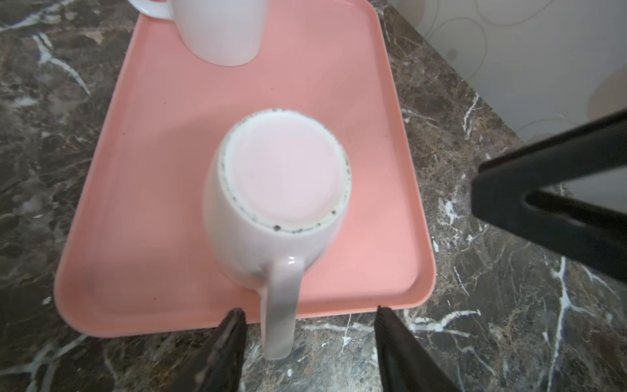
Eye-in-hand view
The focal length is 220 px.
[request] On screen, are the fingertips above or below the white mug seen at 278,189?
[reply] Below.
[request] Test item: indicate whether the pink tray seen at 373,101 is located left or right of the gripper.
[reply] Right.
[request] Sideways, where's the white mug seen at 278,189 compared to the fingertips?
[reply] 1.1 cm to the left.
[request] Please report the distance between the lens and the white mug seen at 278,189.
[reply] 8.0 cm.
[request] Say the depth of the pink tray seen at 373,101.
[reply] 26.4 cm.
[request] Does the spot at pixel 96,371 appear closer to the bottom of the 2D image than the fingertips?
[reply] Yes.
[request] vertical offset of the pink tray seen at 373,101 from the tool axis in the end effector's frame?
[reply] 6.4 cm up.
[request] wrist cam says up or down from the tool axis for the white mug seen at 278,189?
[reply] Up.
